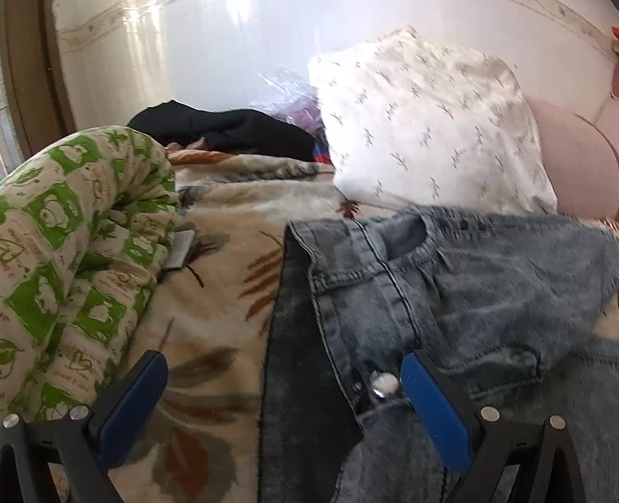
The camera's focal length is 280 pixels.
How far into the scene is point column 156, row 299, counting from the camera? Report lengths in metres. 0.23 m
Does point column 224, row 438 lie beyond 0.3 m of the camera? No
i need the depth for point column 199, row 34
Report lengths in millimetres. 551 mm
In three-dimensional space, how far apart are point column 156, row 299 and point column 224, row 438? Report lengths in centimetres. 15 cm
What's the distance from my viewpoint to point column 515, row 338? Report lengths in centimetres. 16 cm
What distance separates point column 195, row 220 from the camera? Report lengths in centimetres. 34 cm
